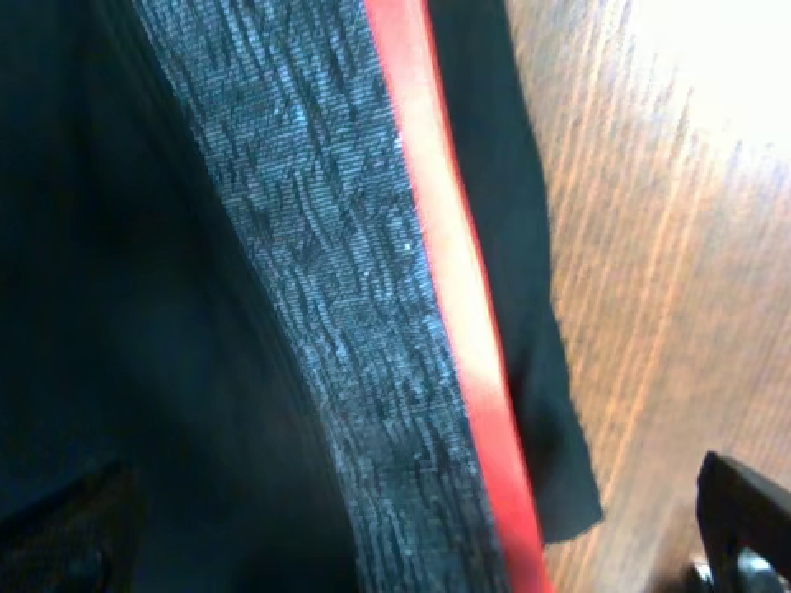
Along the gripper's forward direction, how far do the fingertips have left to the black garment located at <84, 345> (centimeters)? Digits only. 6.1
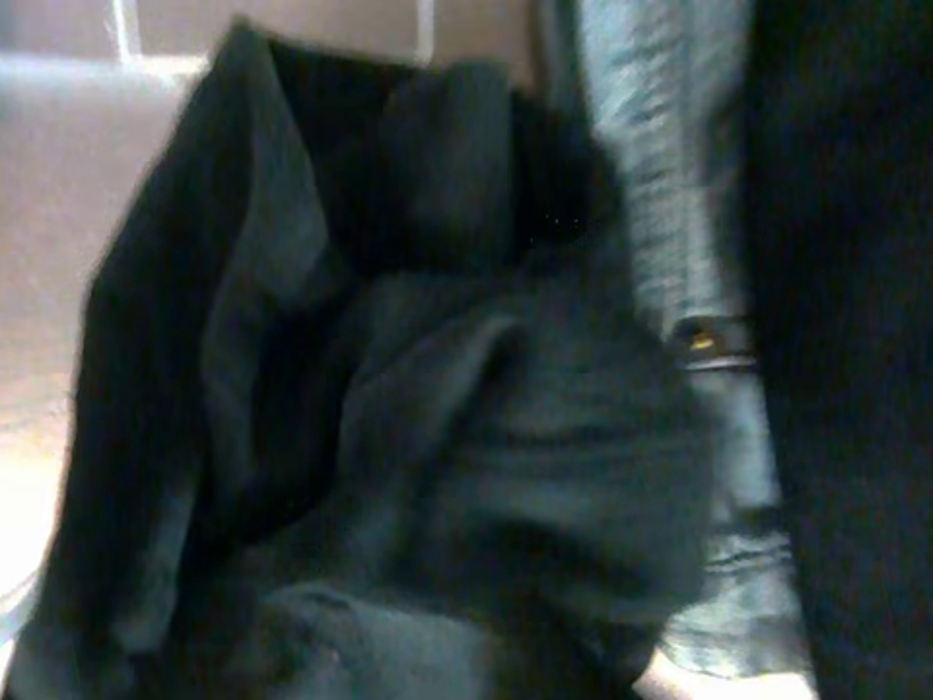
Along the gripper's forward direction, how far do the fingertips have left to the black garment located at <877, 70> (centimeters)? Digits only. 3.1
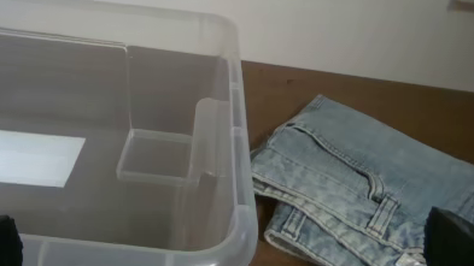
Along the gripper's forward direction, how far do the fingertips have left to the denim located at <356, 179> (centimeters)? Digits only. 21.9
